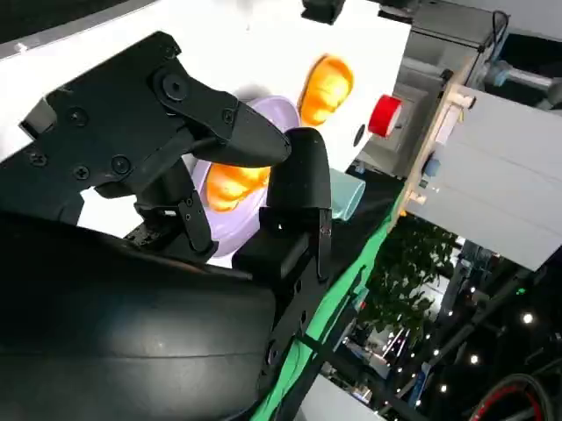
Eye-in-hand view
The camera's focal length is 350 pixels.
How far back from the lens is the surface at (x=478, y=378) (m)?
Looks like 4.33 m.
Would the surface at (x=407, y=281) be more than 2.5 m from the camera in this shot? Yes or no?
Yes.
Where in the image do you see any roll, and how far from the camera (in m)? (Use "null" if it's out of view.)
(x=229, y=185), 0.34 m
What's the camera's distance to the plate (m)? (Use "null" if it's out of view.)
About 0.40 m from the camera.
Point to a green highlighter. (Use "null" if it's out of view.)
null
